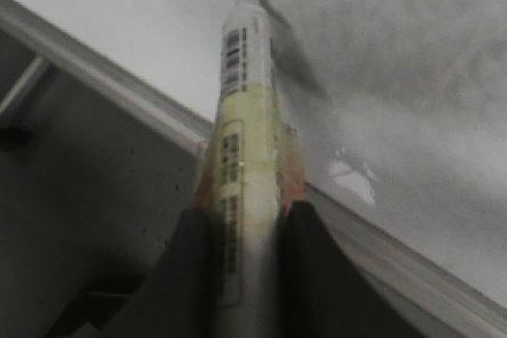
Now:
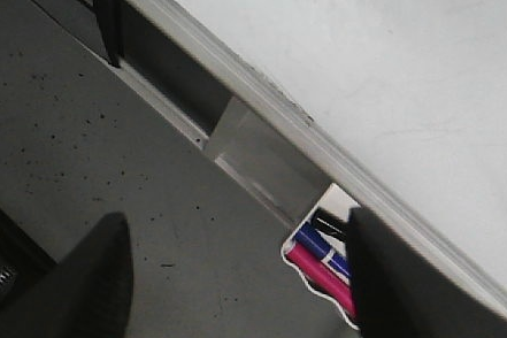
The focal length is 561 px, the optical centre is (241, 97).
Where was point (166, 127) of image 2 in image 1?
hidden
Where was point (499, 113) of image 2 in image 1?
out of view
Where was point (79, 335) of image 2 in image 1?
on the gripper
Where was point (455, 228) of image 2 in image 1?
out of view
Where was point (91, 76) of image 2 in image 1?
hidden
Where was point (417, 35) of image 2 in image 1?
out of view
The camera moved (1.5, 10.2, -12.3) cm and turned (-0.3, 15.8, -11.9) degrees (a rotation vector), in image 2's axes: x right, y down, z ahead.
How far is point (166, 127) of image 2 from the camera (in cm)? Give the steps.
Same point in image 1: hidden, so can't triangulate
Estimated depth: about 116.0 cm
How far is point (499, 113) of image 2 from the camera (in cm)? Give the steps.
Same point in image 1: out of view, so can't triangulate
Estimated depth: about 27.6 cm
